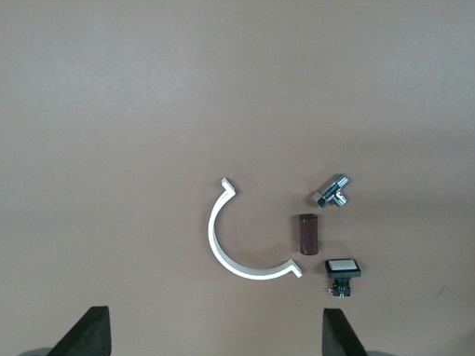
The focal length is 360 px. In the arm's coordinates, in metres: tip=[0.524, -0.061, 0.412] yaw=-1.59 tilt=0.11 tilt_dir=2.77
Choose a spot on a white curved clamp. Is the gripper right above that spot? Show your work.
White curved clamp: at (255, 274)
Going straight down, the gripper lands at: (242, 180)
Gap right in the picture ≈ 0.019 m
Gap up in the picture ≈ -0.154 m
Picture right, in the arm's axes = (cos(yaw), sin(yaw)) = (cos(-1.59), sin(-1.59)) = (-0.019, -1.000)
Picture up, in the arm's axes = (-sin(yaw), cos(yaw)) = (1.000, -0.019)
Move = gap right × picture right + gap up × picture up = 0.019 × (-0.019, -1.000) + (-0.154) × (1.000, -0.019) = (-0.154, -0.016) m
Target = tip + move = (0.524, -0.061) + (-0.154, -0.016) = (0.370, -0.077) m
Distance to move = √((-0.154)² + (-0.016)²) = 0.155 m
Lined up (within 0.02 m)? 0.155 ≥ 0.02, so no
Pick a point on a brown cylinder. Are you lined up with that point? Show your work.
Brown cylinder: at (308, 221)
Going straight down, the gripper lands at: (242, 180)
Gap right in the picture ≈ 0.102 m
Gap up in the picture ≈ -0.060 m
Picture right, in the arm's axes = (cos(yaw), sin(yaw)) = (cos(-1.59), sin(-1.59)) = (-0.019, -1.000)
Picture up, in the arm's axes = (-sin(yaw), cos(yaw)) = (1.000, -0.019)
Move = gap right × picture right + gap up × picture up = 0.102 × (-0.019, -1.000) + (-0.060) × (1.000, -0.019) = (-0.062, -0.101) m
Target = tip + move = (0.524, -0.061) + (-0.062, -0.101) = (0.462, -0.162) m
Distance to move = √((-0.062)² + (-0.101)²) = 0.119 m
Lined up (within 0.02 m)? 0.119 ≥ 0.02, so no
